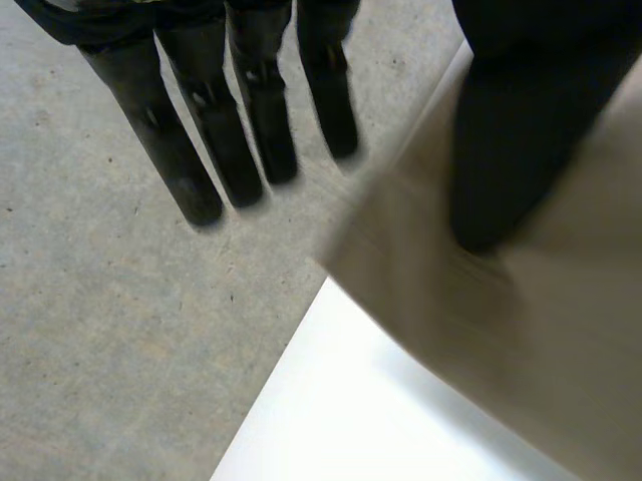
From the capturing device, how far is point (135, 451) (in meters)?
0.496

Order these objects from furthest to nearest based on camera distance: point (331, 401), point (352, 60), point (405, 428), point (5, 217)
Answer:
point (352, 60), point (5, 217), point (331, 401), point (405, 428)

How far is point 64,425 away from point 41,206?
0.265m

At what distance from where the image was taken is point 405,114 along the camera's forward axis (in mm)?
600

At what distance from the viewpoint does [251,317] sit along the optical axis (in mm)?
536

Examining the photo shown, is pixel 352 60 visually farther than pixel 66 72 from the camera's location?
Yes

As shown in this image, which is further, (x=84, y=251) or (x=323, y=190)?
(x=323, y=190)

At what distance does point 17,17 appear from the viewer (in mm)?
455

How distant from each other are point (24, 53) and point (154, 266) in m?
0.289

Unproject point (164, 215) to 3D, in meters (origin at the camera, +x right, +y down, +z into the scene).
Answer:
(-0.202, -0.036, 0.503)

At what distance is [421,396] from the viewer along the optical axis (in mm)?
248

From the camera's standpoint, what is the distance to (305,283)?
557mm

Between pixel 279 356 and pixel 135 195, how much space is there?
28.3 centimetres

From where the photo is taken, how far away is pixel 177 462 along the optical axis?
510 millimetres

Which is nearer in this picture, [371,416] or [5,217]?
[371,416]

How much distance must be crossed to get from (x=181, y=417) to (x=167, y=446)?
0.040 metres

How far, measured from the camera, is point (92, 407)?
18.94 inches

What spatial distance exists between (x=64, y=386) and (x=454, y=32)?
29.37 inches

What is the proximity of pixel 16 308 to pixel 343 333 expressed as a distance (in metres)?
0.384

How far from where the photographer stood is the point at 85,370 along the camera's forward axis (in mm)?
478

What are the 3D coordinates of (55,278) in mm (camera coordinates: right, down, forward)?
(-319, 41, 468)

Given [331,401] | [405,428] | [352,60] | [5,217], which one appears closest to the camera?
[405,428]

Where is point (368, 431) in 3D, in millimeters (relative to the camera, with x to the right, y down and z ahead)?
(32, 131, 272)
